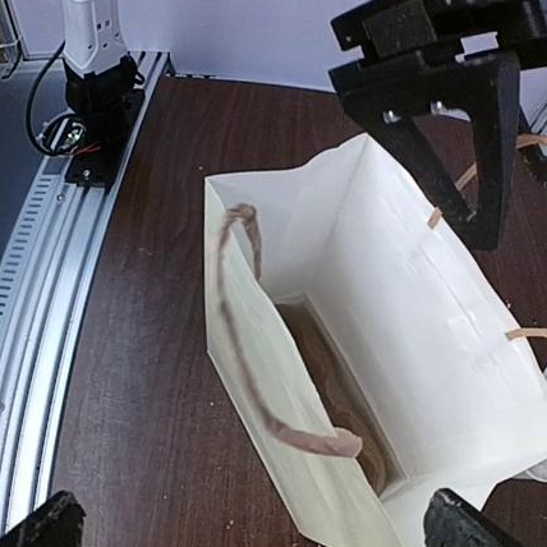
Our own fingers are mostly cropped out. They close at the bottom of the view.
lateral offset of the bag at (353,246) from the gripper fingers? right: 7.5 cm
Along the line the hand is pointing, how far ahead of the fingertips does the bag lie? approximately 23.9 cm
